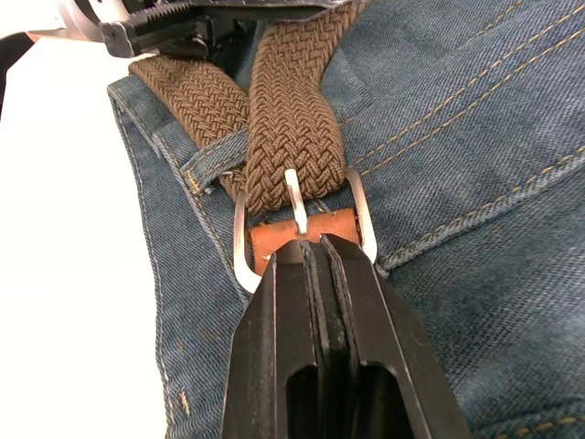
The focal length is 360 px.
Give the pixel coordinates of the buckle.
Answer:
[303, 225]

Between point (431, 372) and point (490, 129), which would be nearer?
point (431, 372)

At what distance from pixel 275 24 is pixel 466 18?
7.9cm

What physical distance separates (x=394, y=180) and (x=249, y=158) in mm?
47

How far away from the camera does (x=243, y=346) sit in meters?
0.062

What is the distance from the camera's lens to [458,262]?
0.314 ft

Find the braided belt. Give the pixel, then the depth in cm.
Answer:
[290,129], 11.8 cm

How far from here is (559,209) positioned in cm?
8.9

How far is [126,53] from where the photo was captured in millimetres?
136

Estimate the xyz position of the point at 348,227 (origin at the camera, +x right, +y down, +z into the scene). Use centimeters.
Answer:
(1.7, 0.3, 10.7)

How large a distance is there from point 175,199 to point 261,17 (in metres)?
0.088

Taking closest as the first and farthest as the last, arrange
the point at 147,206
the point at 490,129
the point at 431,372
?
the point at 431,372 → the point at 490,129 → the point at 147,206

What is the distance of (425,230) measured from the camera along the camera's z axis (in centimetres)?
10.3

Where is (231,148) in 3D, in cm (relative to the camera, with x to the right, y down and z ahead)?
(-2.3, -2.6, 13.7)

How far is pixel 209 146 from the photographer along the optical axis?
0.468 feet

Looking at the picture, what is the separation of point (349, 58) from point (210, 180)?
84mm

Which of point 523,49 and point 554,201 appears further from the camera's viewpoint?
point 523,49

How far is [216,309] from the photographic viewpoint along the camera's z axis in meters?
0.122

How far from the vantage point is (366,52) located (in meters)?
0.158
